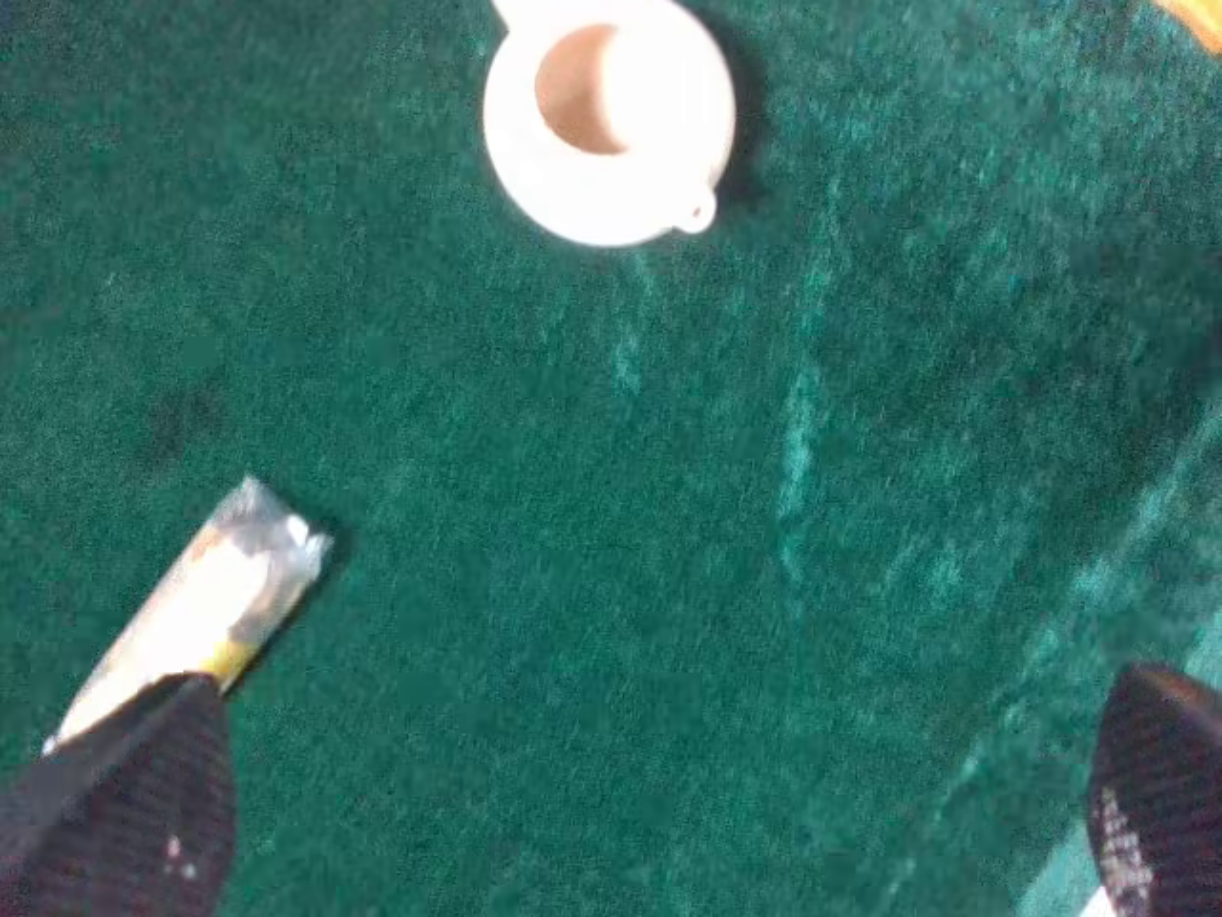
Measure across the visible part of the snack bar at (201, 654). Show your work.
Real size ≈ 4.2 cm
Edges: (140, 607), (236, 681)
Size in pixels = sqrt((236 - 140)^2 + (681 - 607)^2) = 121 px
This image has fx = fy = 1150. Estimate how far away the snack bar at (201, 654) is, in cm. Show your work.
Depth = focal length * real size / size in pixels = 1150 * 4.2 / 121 = 39.9 cm
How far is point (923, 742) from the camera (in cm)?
39.9
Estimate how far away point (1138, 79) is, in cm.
42.1
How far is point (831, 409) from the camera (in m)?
0.411
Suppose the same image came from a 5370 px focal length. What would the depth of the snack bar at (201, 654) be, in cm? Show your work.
Depth = focal length * real size / size in pixels = 5370 * 4.2 / 121 = 186.4 cm
